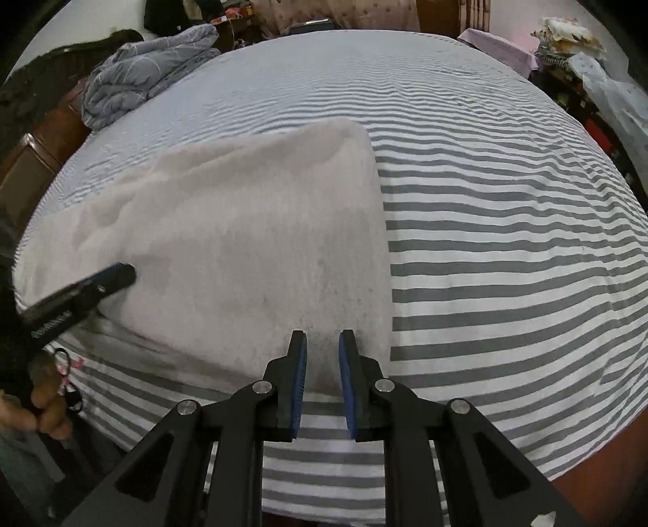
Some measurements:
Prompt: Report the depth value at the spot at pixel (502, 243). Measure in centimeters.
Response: ~15 cm.

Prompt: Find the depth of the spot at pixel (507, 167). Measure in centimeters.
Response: ~18 cm.

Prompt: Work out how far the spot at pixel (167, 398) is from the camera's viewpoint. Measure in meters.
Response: ~0.15 m.

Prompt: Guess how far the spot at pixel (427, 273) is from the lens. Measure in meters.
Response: ~0.15 m.

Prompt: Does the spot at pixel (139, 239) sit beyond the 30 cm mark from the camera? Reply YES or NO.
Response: NO.

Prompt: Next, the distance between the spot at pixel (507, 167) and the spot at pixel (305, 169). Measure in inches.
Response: ~8 in.

